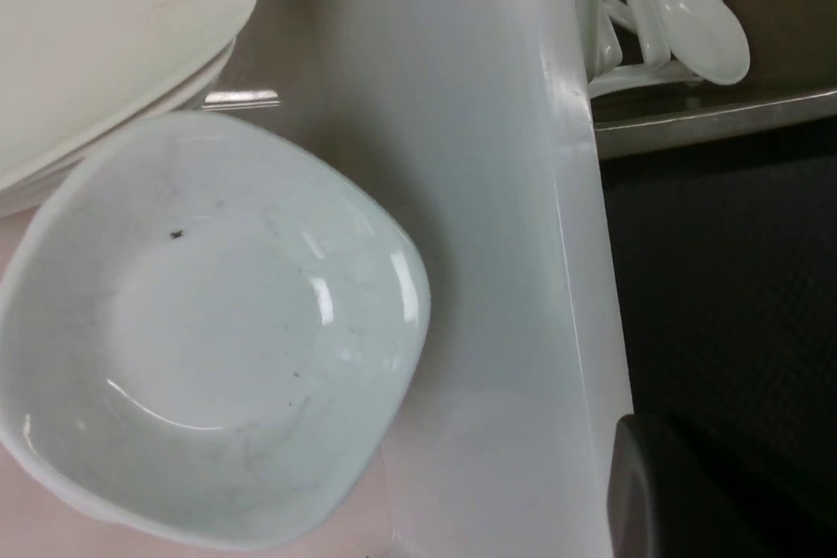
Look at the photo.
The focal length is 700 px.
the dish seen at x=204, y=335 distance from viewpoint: 24.0 cm
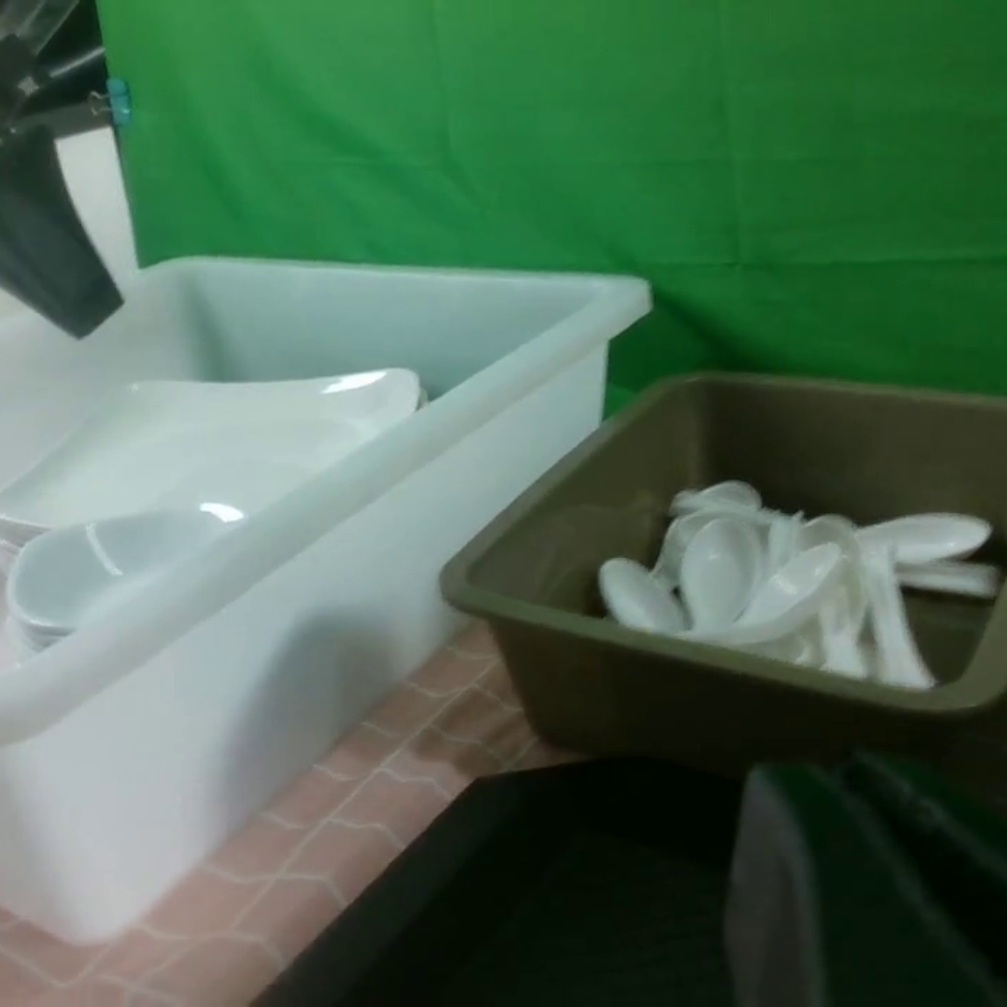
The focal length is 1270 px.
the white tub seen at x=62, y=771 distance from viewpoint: 46.3 cm
